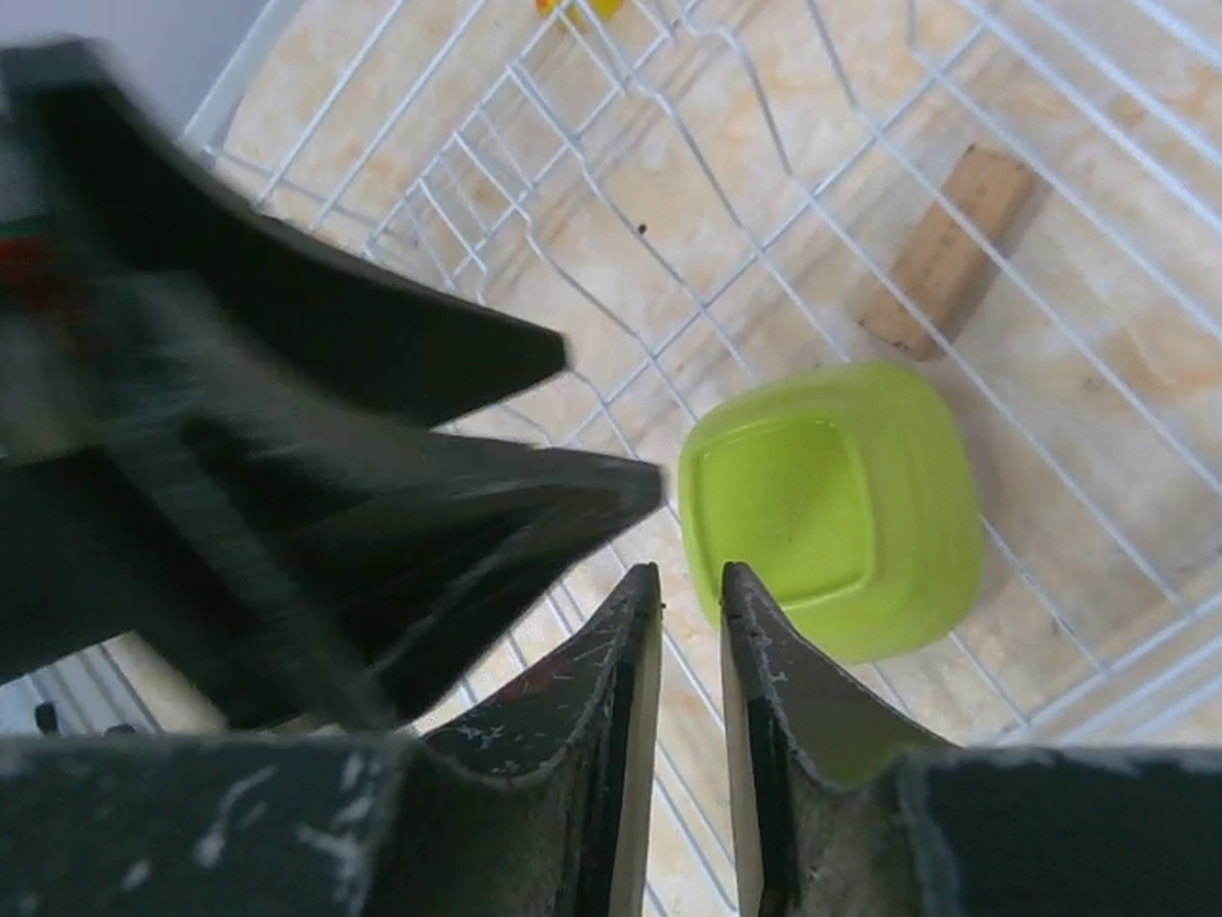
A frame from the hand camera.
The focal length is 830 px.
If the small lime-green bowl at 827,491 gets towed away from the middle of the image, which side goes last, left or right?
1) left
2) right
1
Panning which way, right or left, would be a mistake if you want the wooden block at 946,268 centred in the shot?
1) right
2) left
2
